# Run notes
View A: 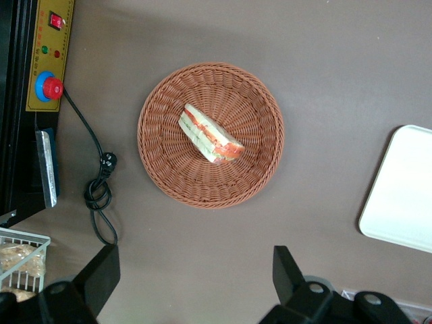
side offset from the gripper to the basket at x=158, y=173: left: 10.9cm
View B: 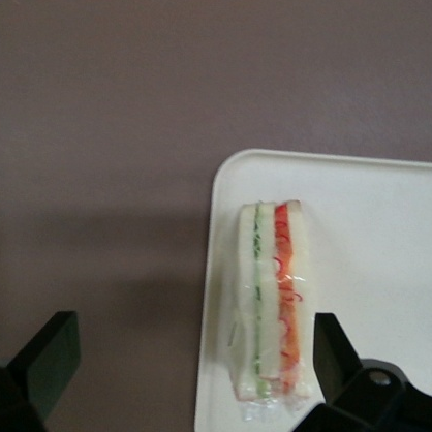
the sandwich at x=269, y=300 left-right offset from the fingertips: right: 4.0cm
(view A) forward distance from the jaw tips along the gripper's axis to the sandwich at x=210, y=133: 31.7cm
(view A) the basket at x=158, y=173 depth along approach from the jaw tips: 38.8cm
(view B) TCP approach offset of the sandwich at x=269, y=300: 10.1cm
